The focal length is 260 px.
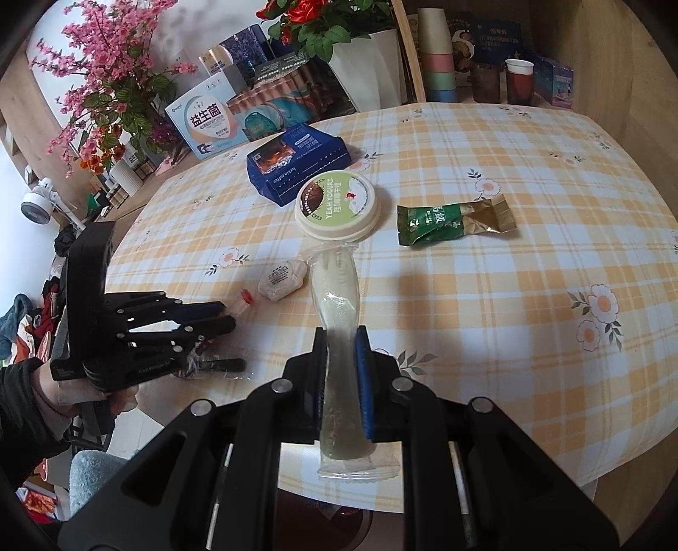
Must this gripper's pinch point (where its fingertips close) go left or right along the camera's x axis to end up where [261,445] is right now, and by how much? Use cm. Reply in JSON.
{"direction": "left", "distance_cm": 2.0}

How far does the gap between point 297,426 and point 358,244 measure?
0.204 metres

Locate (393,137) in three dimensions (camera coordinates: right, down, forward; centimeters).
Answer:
(8.4, -21.0, 36.4)

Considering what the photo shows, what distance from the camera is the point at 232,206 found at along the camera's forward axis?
385 millimetres

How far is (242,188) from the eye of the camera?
410mm

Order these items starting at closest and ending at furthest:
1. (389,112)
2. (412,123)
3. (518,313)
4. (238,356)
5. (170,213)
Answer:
(518,313), (238,356), (412,123), (389,112), (170,213)

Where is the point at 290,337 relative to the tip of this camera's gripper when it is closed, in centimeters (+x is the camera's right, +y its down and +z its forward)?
(-4.4, 2.0, 8.9)

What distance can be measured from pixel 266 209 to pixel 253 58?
1.894 feet

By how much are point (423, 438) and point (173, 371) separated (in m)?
0.175

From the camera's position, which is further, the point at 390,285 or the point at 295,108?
the point at 295,108

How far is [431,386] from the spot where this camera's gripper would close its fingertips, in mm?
82

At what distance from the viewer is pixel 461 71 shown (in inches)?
18.39

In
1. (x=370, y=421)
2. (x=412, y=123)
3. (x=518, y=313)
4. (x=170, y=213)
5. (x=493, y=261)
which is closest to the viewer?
(x=370, y=421)

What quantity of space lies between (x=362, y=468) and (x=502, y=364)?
0.406ft

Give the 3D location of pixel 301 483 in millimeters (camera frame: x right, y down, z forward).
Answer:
(-29, 160, 148)

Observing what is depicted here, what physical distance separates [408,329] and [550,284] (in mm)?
132

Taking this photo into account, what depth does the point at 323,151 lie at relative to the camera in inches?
12.40

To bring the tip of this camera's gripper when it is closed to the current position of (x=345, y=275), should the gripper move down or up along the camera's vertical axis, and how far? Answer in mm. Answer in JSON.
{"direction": "up", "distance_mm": 34}

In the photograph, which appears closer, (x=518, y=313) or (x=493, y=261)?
(x=518, y=313)

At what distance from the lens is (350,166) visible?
34.3cm

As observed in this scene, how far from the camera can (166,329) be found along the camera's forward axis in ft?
0.893

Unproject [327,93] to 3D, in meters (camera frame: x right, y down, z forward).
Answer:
(-0.032, -0.464, 0.564)

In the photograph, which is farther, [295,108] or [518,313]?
[295,108]

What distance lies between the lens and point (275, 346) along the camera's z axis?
0.217 m

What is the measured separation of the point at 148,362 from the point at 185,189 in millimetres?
525

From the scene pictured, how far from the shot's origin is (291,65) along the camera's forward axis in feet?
1.694

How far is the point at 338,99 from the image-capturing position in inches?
23.72
